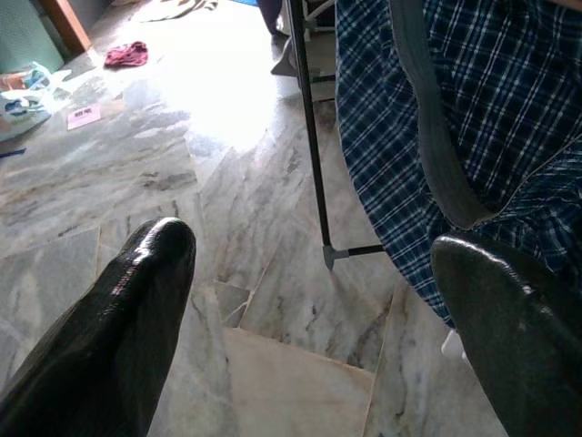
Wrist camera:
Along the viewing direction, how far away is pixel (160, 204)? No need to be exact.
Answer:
roughly 109 cm
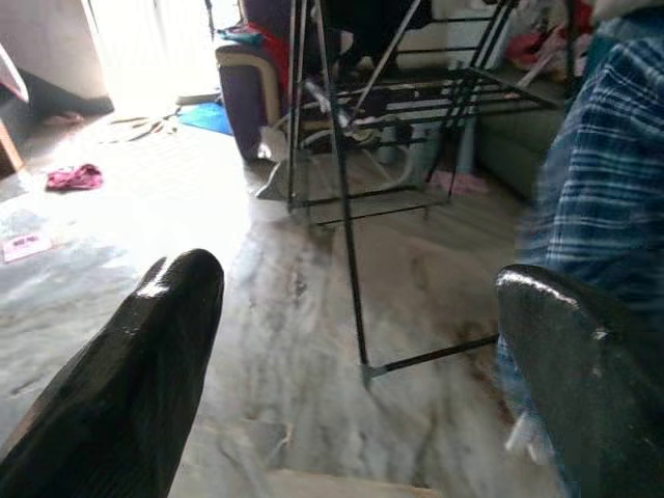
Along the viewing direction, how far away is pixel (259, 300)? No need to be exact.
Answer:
roughly 117 cm
